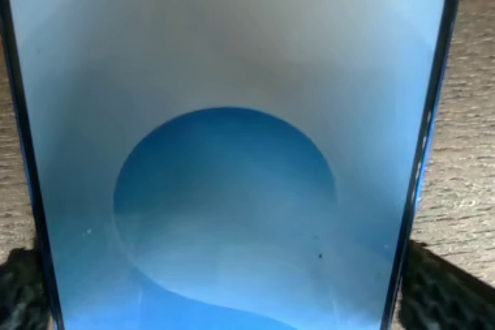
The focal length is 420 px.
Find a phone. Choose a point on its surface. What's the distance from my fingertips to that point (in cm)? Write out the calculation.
Where the fingertips would meet: pixel (224, 271), depth ≈ 9.5 cm
Phone: pixel (226, 60), depth ≈ 7.2 cm
Ahead = object depth - fingertip depth = 7.2 - 9.5 = -2.3 cm
Right of the fingertips ≈ 0.0 cm
Down from the fingertips ≈ -4.4 cm
Straight-line distance = √(ahead² + right² + down²) = √((-2.3)² + 0.0² + (-4.4)²) = 5.0 cm
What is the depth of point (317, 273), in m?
0.089
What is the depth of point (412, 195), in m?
0.084
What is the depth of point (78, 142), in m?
0.077
